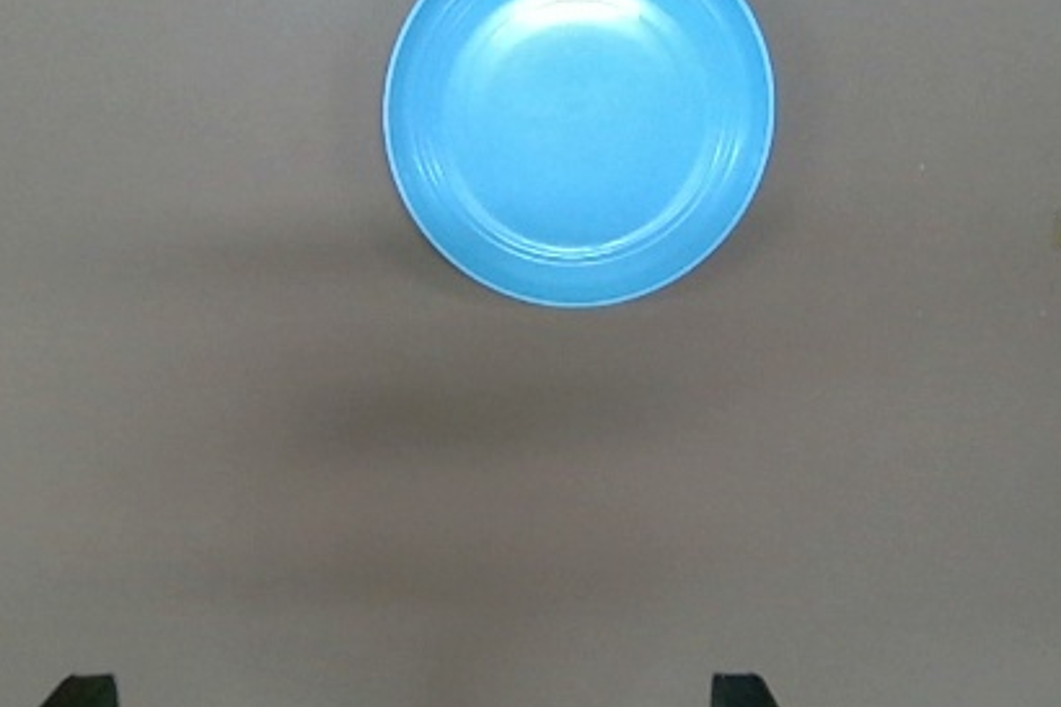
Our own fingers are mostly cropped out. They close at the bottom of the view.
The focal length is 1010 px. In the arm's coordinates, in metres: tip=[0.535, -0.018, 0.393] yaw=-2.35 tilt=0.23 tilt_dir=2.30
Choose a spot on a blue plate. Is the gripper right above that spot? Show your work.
Blue plate: at (580, 78)
Spot straight below the gripper: (470, 206)
Error right in the image ~ 0.058 m
Error up in the image ~ 0.064 m
Image right, in the arm's axes = (cos(yaw), sin(yaw)) = (cos(-2.35), sin(-2.35)) = (-0.703, -0.711)
Image up, in the arm's axes = (-sin(yaw), cos(yaw)) = (0.711, -0.703)
Move = error right * image right + error up * image up = 0.058 * (-0.703, -0.711) + 0.064 * (0.711, -0.703) = (0.005, -0.086) m
Target = tip + move = (0.535, -0.018) + (0.005, -0.086) = (0.540, -0.104) m
Distance to move = sqrt(0.005**2 + (-0.086)**2) = 0.086 m
Lined up (within 0.02 m)? 0.086 >= 0.02, so no
